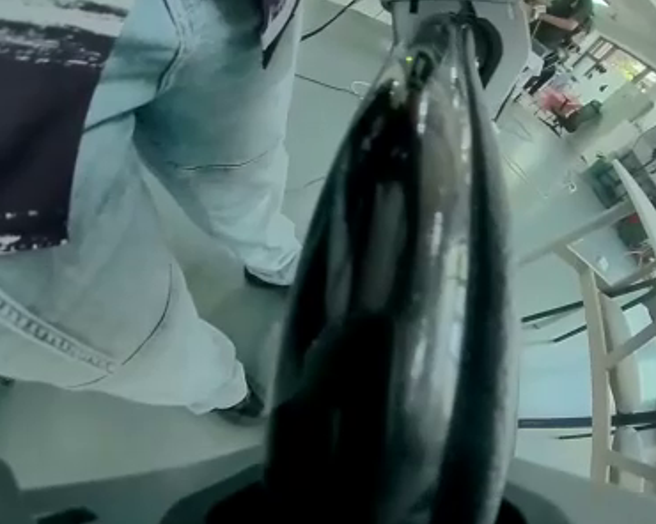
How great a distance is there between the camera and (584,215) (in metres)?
2.15

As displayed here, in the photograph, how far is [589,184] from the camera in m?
2.80

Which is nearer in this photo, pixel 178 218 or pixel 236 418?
pixel 236 418

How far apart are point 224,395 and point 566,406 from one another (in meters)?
1.67

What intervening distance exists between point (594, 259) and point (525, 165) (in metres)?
1.13

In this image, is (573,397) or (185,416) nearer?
(185,416)

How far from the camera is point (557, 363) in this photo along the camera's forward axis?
1.08 meters

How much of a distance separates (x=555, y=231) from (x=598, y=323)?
159.0 cm

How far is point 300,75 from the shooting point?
1.62 m

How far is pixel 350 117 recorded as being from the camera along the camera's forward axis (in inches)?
58.60

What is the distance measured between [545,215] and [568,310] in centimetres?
132.7

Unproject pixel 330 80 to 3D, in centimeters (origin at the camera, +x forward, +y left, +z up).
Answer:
(167.0, 1.5, 121.0)

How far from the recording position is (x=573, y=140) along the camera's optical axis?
3641 millimetres

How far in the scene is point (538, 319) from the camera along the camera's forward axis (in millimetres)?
1004

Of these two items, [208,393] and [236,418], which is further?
[236,418]

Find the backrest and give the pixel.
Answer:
[406,277]

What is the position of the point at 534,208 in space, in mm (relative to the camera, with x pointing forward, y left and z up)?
(1770, -1616, 499)

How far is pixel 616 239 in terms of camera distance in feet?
7.43
